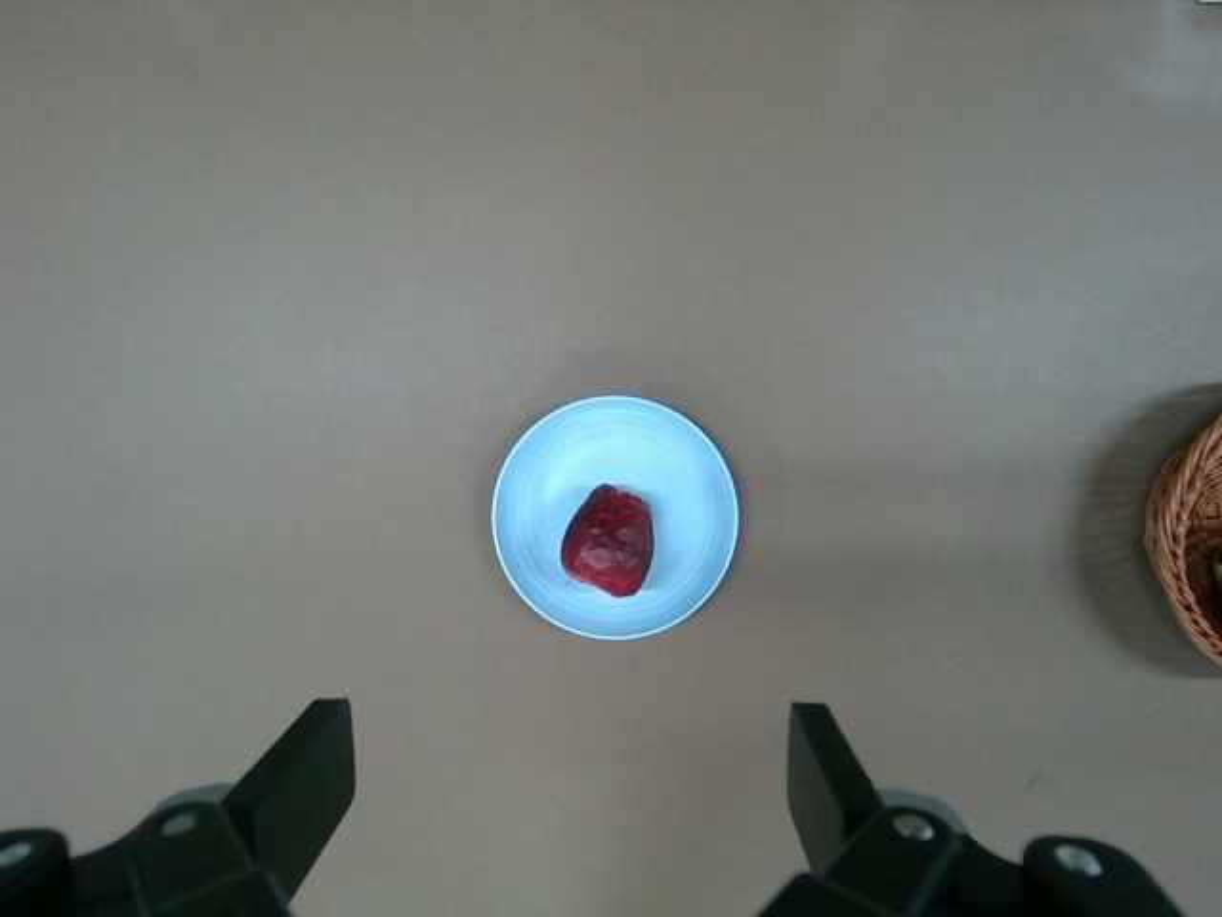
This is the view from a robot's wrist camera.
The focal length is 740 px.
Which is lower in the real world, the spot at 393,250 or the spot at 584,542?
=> spot at 393,250
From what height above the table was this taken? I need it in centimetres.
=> 61.8
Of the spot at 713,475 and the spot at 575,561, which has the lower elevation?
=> spot at 713,475
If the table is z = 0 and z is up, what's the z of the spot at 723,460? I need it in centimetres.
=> 2.2
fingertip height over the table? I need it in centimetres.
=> 46.0
